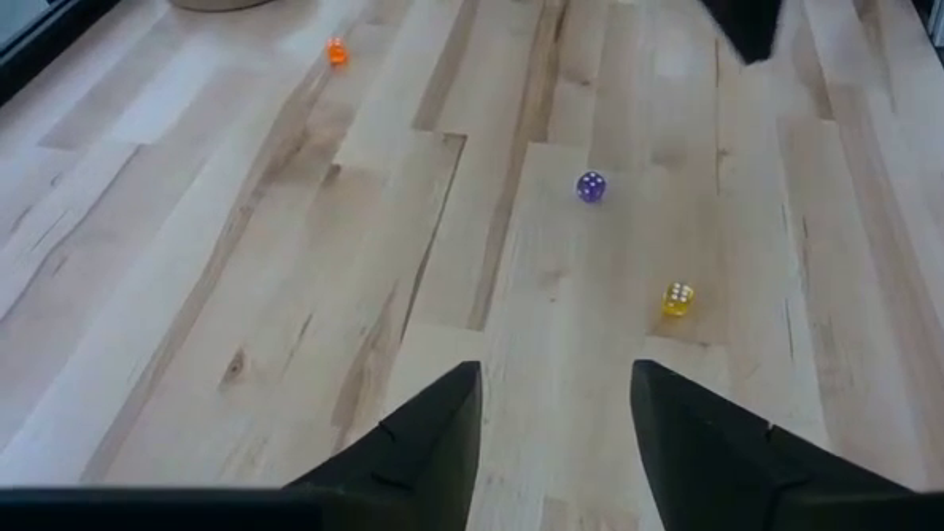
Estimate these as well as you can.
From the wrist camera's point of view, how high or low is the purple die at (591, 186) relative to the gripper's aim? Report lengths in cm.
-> 0.4 centimetres up
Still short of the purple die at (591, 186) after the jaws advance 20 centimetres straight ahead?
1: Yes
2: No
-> 1: Yes
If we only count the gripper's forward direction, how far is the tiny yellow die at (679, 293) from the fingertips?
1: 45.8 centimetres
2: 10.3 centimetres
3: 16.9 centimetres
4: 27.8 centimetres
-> 3: 16.9 centimetres
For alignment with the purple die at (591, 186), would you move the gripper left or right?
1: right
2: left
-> 1: right
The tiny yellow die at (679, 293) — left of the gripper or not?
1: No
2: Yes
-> 1: No
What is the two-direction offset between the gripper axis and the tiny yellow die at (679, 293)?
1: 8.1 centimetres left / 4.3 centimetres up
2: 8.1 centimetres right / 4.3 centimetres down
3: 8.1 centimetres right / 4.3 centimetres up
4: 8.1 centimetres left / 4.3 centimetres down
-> 2: 8.1 centimetres right / 4.3 centimetres down
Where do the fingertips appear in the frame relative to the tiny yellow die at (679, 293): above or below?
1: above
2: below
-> 2: below
